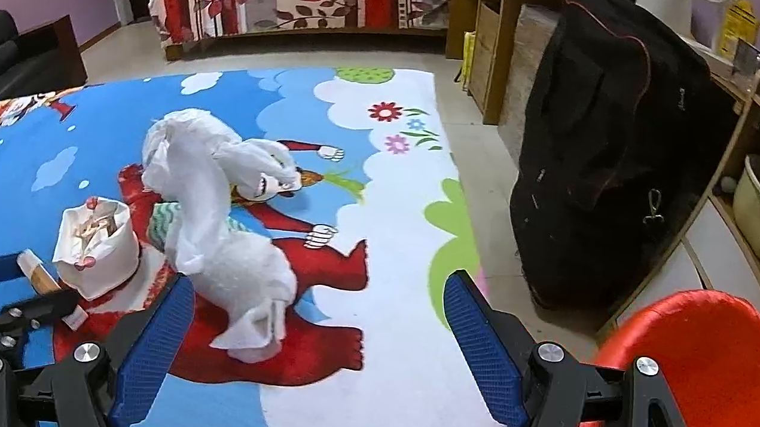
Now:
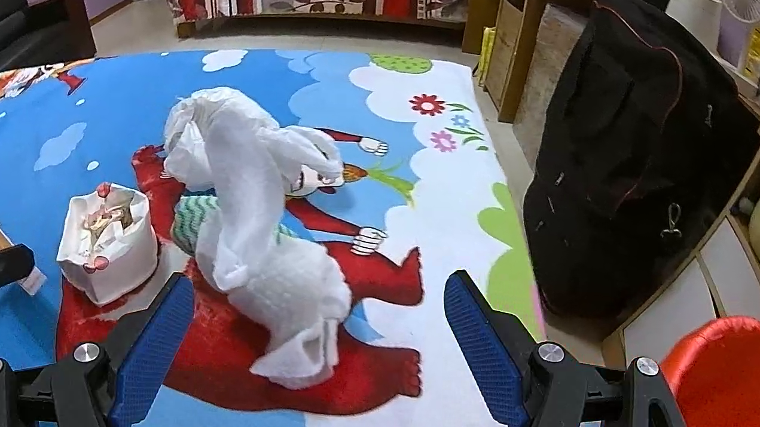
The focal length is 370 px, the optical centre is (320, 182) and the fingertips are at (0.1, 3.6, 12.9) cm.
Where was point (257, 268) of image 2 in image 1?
[212, 256]
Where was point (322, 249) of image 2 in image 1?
[267, 240]
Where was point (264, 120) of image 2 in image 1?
[227, 136]
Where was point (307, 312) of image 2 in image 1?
[252, 292]
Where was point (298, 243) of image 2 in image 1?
[247, 236]
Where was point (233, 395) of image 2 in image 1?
[195, 369]
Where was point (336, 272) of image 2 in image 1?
[280, 259]
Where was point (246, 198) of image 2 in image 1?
[202, 200]
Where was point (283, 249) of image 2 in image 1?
[232, 240]
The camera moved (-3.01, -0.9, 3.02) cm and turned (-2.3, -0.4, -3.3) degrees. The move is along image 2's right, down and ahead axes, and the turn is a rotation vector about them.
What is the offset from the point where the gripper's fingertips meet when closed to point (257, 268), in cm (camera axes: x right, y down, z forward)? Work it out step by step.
In image 1: (212, 256)
Lens distortion: too large to triangulate
Estimated depth: about 15.2 cm
Right of the camera = (x - centre x) * depth / focal length = (257 - 320) * 15.2 / 370 = -2.6 cm
Down from the camera = (y - centre y) * depth / focal length = (268 - 182) * 15.2 / 370 = 3.5 cm
Offset = (right, down, depth) - fingertips = (-2.6, 3.5, 15.2) - (0.1, 3.6, 12.9) = (-2.7, -0.1, 2.3) cm
Between the fingers? no
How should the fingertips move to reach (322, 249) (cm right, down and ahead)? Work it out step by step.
In image 1: (267, 240)
Lens distortion: small
Without the rotation = (267, 240) rotated by (2.3, 0.4, 3.3) degrees = (267, 222)
Parallax in x = 267 - 322 = -55 px
Pixels from centre = 267 - 320 = -53 px
Depth = (focal length * move right - pixels from centre * move ahead) / parallax = (370 * (-3.01) - (-53) * 3.02) / (-55) = (-1113.7 - (-160.06)) / (-55) = -953.64 / (-55) = 17.3 cm
Right of the camera = (x - centre x) * depth / focal length = (322 - 320) * 17.3 / 370 = 0.1 cm
Down from the camera = (y - centre y) * depth / focal length = (249 - 182) * 17.3 / 370 = 3.1 cm
Offset = (right, down, depth) - fingertips = (0.1, 3.1, 17.3) - (0.1, 3.6, 12.9) = (0.0, -0.5, 4.4) cm
Between the fingers? no
